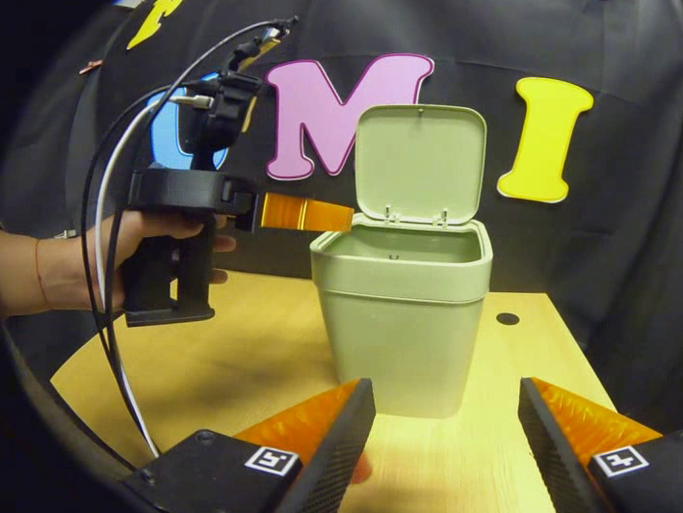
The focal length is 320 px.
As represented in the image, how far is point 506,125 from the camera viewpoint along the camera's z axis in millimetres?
470

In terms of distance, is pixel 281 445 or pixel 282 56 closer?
pixel 281 445

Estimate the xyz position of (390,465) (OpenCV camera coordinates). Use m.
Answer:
(0.032, 0.286, 0.296)

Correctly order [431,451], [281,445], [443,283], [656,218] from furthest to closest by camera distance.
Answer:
[656,218]
[431,451]
[443,283]
[281,445]

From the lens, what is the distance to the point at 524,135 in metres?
0.464

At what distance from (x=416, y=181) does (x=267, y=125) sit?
38.8 cm

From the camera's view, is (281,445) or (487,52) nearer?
(281,445)

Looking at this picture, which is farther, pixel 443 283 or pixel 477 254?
pixel 477 254

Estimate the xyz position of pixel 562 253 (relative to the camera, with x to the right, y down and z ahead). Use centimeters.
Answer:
(48.7, -0.9, 56.6)

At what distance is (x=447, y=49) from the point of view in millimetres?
431

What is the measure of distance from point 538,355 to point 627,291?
0.354 m

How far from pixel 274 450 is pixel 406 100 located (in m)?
0.596

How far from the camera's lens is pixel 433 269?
264mm

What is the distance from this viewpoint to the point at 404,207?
1.501ft

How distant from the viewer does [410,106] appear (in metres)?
0.382

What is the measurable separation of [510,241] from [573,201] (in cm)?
17.5

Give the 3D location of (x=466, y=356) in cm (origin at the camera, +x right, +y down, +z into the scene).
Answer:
(13.2, 12.8, 30.8)

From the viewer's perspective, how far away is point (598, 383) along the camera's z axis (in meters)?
0.333

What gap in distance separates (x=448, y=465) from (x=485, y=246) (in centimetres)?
30.5

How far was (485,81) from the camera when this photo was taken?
44.0cm

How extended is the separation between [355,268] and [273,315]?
44.5cm

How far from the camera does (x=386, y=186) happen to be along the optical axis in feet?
1.480

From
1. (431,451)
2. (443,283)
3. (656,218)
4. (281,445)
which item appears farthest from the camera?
(656,218)
